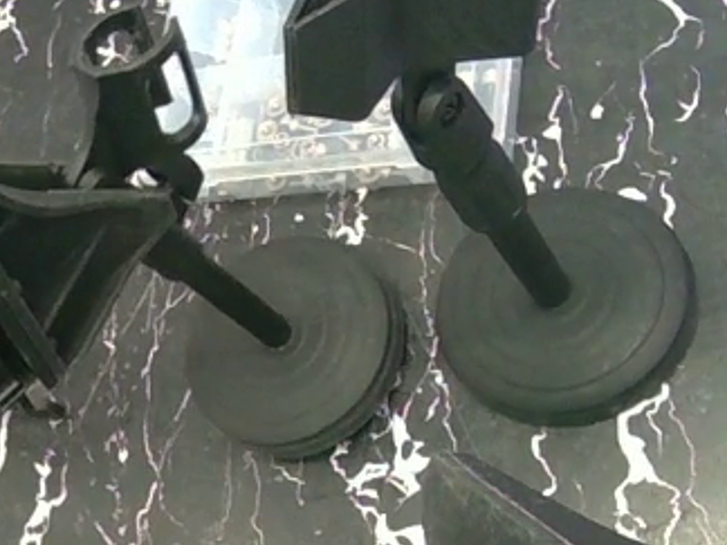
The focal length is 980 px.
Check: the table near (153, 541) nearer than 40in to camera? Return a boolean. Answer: True
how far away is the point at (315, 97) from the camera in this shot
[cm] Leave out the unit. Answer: 26.1
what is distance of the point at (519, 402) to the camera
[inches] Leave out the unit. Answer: 17.3
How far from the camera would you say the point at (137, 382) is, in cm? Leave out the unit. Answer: 53.9
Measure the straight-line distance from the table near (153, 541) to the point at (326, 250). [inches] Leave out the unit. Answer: 7.0
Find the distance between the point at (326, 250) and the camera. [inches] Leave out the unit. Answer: 19.8
